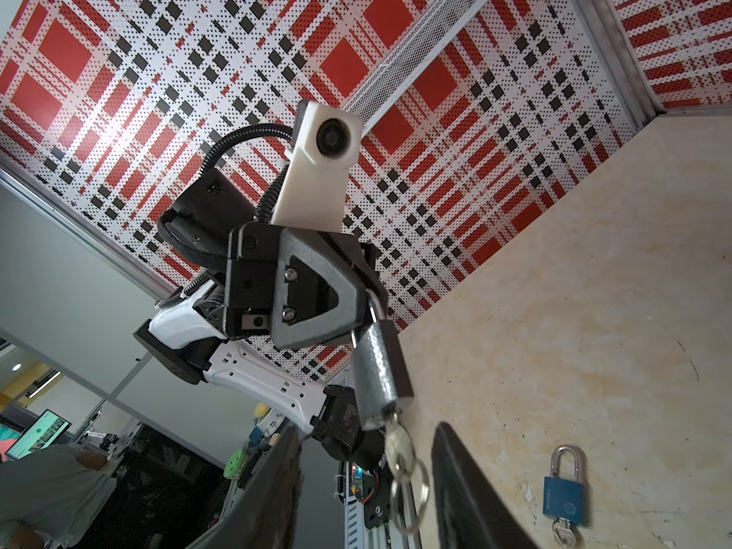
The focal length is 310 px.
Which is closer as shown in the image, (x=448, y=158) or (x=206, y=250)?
(x=206, y=250)

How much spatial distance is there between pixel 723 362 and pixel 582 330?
0.136 metres

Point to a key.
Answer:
[397,440]

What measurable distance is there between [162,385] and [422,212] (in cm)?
85.8

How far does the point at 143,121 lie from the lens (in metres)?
0.611

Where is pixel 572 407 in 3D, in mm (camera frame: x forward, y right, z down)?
(387, 253, 152)

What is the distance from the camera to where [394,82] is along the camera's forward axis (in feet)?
1.867

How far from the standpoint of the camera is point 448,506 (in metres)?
0.065

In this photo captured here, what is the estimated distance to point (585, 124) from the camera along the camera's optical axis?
664 mm

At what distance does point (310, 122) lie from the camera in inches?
6.91

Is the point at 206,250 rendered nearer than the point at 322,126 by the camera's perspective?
No

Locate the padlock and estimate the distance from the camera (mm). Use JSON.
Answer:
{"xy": [380, 371], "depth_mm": 110}

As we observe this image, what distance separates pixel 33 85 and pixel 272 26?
472mm

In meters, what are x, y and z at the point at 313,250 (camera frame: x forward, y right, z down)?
(0.160, -0.027, -0.012)

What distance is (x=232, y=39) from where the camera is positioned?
570mm

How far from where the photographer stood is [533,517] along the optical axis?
0.346m

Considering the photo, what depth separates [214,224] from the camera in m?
0.238

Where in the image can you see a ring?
[411, 495]

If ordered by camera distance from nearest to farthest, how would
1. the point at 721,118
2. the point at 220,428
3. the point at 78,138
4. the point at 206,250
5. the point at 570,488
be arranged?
the point at 206,250 → the point at 570,488 → the point at 721,118 → the point at 78,138 → the point at 220,428

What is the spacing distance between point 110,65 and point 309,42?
379 millimetres
